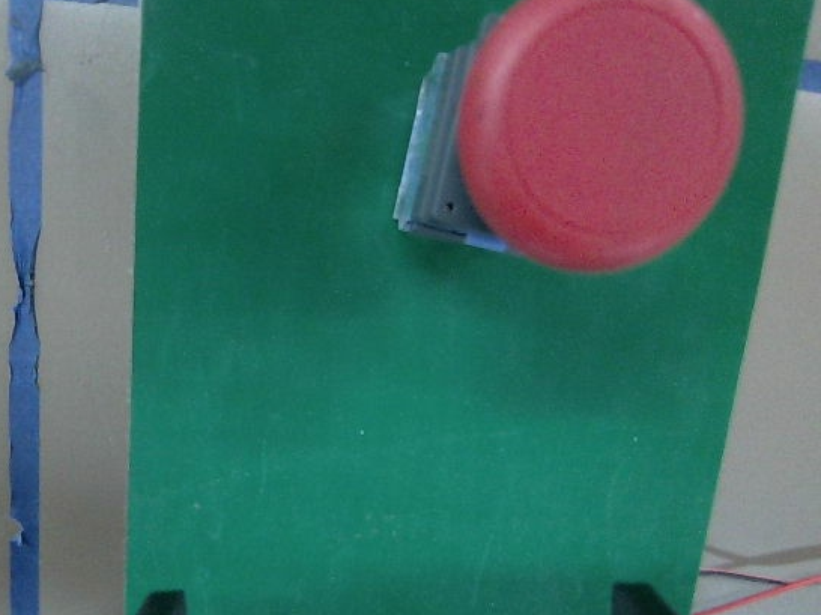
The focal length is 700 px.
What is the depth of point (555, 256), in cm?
11.7
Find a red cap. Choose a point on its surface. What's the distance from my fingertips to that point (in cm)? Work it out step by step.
Where the fingertips would meet: at (395, 607), depth ~ 16.0 cm
Red cap: at (596, 127), depth ~ 11.0 cm
Forward = object depth - fingertip depth = 11.0 - 16.0 = -5.0 cm
Right of the fingertips ~ 2.8 cm
Down from the fingertips ~ -9.5 cm
Total distance = sqrt(forward**2 + right**2 + down**2) = sqrt((-5.0)**2 + 2.8**2 + (-9.5)**2) = 11.1 cm
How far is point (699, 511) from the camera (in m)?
0.182
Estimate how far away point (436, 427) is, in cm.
17.2
